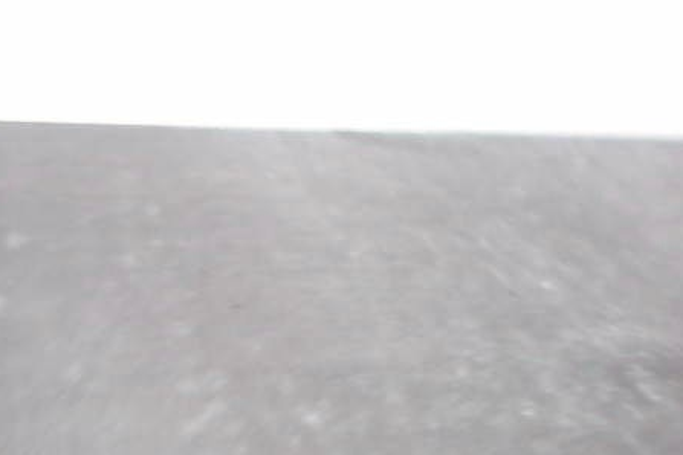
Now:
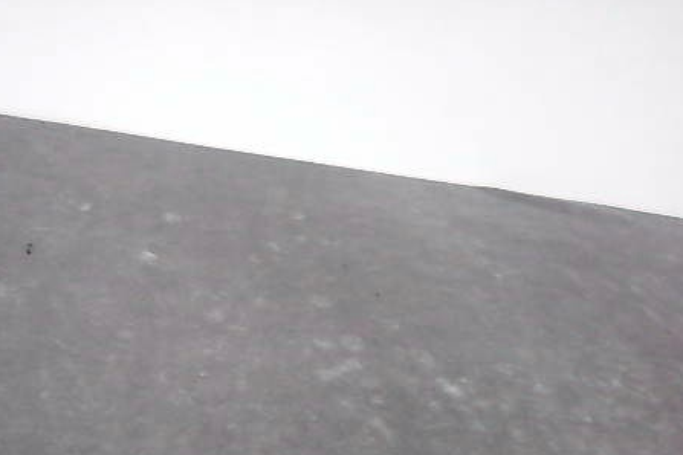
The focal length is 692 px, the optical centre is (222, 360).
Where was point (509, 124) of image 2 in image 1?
[357, 64]
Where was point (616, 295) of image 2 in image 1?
[464, 256]
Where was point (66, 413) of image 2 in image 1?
out of view
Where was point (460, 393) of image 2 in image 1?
[319, 421]
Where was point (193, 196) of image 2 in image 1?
[37, 203]
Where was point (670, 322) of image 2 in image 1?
[512, 281]
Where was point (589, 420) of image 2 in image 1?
[435, 427]
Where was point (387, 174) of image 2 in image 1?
[242, 129]
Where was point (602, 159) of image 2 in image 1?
[451, 88]
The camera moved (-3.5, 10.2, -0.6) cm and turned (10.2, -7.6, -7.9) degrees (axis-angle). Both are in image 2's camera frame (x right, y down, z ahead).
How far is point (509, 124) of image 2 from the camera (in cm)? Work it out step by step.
Same point in image 1: (357, 64)
Lens distortion: small
Without the rotation = (357, 64) rotated by (-10.2, 7.6, 7.9) degrees = (476, 219)
Disparity in y = 219 − 124 = 95 px
Pixels from centre = 219 − 360 = -141 px
Depth = (focal length × move down − pixels from centre × move ahead) / disparity = (692 × 10.2 − (-141) × (-0.6)) / 95 = (7058.4 − 84.6) / 95 = 6973.8 / 95 = 73.4 cm
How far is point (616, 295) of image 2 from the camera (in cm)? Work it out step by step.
Same point in image 1: (464, 256)
Lens distortion: small
Without the rotation = (464, 256) rotated by (-10.2, 7.6, 7.9) degrees = (575, 420)
Disparity in y = 420 − 295 = 125 px
Pixels from centre = 420 − 360 = 60 px
Depth = (focal length × move down − pixels from centre × move ahead) / disparity = (692 × 10.2 − 60 × (-0.6)) / 125 = (7058.4 − (-36)) / 125 = 7094.4 / 125 = 56.8 cm
